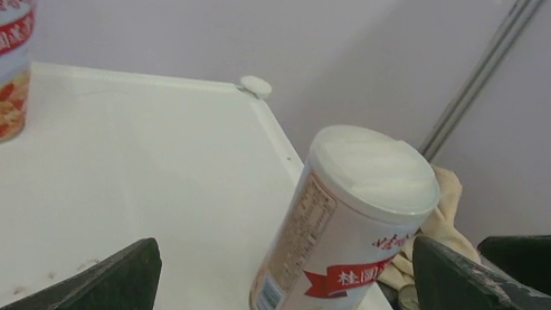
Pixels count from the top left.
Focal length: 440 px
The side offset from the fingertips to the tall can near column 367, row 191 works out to 0.036 m right.
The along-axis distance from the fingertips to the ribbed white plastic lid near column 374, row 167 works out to 0.057 m.
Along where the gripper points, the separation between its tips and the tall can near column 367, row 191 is 0.040 m.
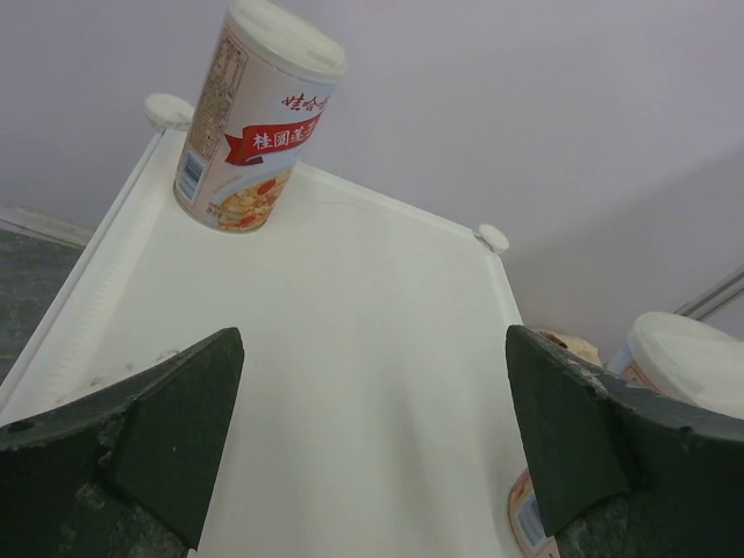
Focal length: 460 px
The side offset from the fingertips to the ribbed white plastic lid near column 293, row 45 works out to 0.040 m left.
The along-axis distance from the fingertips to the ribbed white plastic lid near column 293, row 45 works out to 0.155 m.
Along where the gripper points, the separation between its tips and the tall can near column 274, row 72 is 0.139 m.
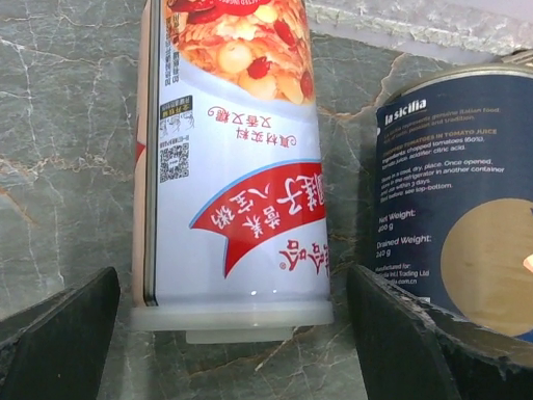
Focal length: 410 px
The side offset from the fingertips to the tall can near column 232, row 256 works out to 0.001 m right.
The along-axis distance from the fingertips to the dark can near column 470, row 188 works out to 0.013 m.
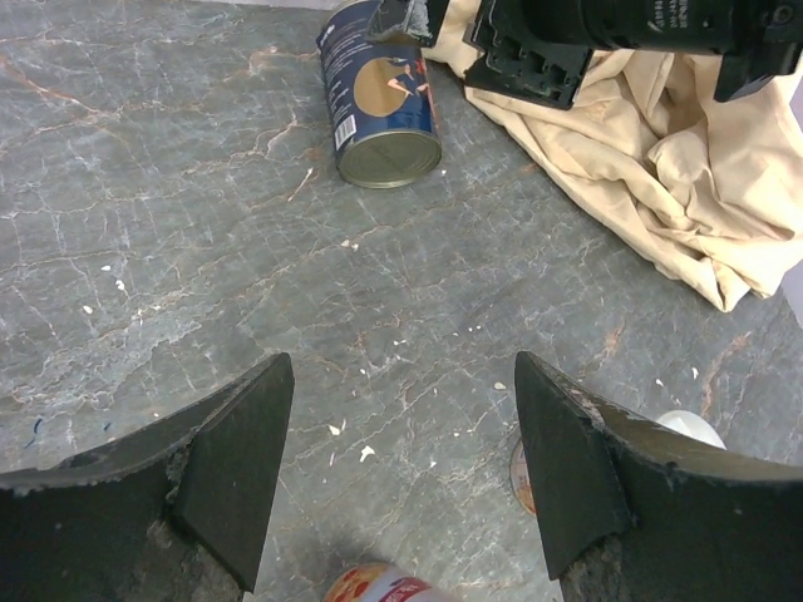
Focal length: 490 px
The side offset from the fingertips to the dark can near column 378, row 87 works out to 0.016 m left.
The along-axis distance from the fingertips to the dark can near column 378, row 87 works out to 0.225 m.
